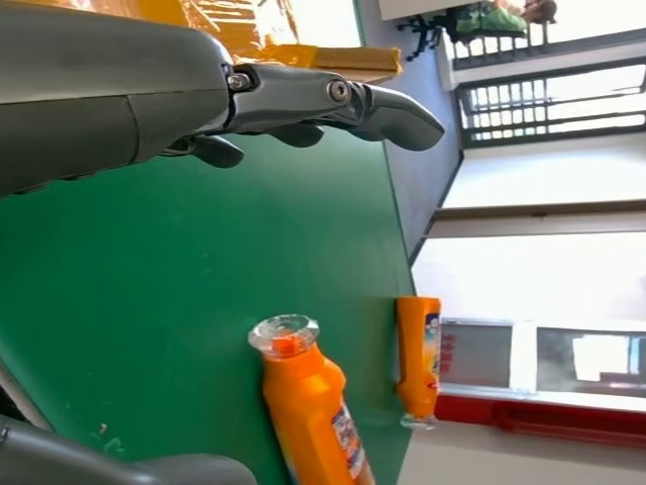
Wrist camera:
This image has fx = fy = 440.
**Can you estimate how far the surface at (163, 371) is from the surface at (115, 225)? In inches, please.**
About 4.5 in apart.

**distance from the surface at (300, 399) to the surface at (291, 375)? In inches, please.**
Roughly 0.9 in.

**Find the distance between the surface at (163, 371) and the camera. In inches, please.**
Roughly 12.5 in from the viewpoint.

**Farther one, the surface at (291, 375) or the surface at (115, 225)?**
That would be the surface at (291, 375).

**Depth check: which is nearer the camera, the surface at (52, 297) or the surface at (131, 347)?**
That would be the surface at (52, 297).

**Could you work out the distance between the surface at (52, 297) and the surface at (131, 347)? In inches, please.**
They're about 2.7 in apart.

